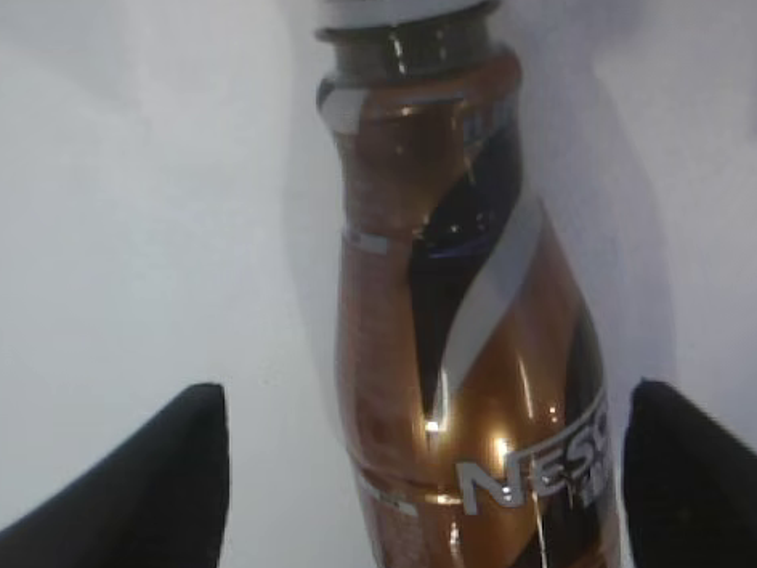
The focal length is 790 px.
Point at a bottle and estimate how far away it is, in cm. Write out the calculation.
Location: (470, 379)
Opposite edges: (340, 288), (566, 261)
Apparent size = √((566 − 340)² + (288 − 261)²) = 228 px
Real size ≈ 4.4 cm
Distance from the camera = focal length × real size / apparent size = 790 × 4.4 / 228 = 15.2 cm
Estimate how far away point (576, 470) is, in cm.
15.5
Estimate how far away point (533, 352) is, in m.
0.145
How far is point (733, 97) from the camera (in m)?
0.170
